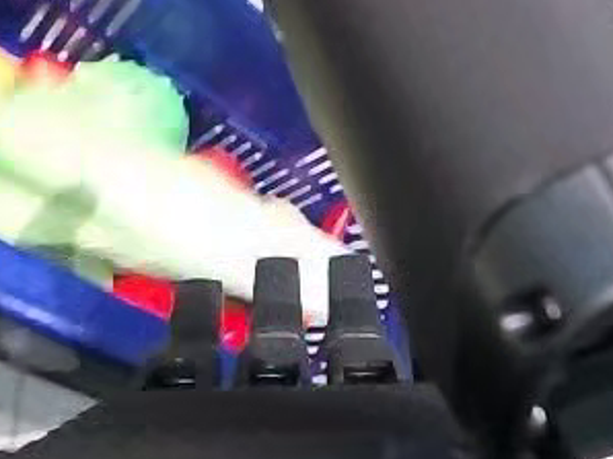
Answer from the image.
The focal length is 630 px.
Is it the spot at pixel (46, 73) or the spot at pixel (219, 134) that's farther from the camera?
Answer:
That would be the spot at pixel (219, 134).
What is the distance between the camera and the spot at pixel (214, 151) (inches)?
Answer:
Roughly 20.9 inches from the viewpoint.
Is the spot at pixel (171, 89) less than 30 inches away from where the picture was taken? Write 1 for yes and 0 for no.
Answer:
1
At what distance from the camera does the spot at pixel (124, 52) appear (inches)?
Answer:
It's roughly 19.0 inches from the lens.
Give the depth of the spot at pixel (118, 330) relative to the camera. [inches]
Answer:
It's about 9.5 inches away.
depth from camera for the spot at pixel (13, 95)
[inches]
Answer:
About 17.2 inches from the camera.
